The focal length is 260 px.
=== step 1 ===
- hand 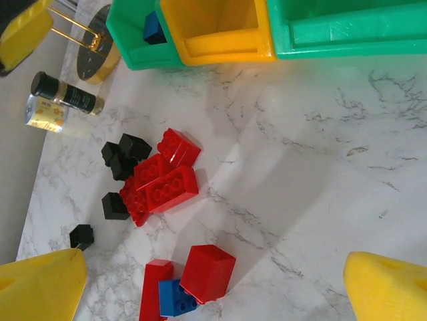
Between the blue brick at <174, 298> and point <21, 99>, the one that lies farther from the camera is point <21, 99>.
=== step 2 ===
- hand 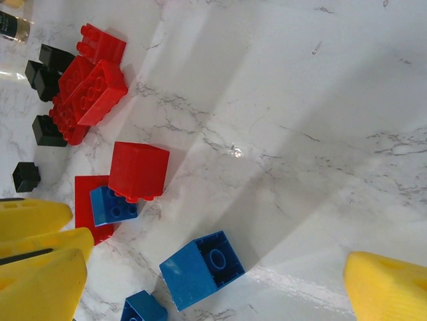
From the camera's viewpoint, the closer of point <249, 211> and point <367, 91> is point <367, 91>.
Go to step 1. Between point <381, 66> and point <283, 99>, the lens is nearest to point <381, 66>.
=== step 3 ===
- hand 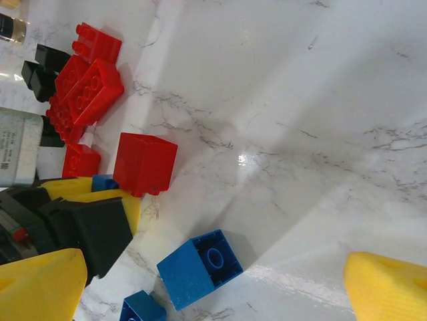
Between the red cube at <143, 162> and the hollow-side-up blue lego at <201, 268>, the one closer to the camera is the hollow-side-up blue lego.
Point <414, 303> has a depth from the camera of 63 mm.
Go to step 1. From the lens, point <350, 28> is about 177 mm away.
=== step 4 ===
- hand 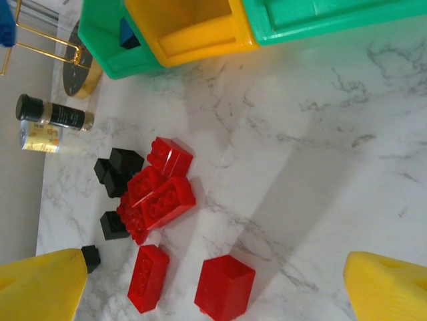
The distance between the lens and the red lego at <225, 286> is 196 mm.
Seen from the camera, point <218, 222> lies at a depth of 247 mm.
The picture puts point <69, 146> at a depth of 524 mm.
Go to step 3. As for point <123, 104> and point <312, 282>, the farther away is point <123, 104>.
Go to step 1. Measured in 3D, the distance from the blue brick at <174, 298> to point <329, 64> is 254 mm.
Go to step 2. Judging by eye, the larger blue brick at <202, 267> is 153 mm from the camera.
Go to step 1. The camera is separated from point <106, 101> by 472 mm.
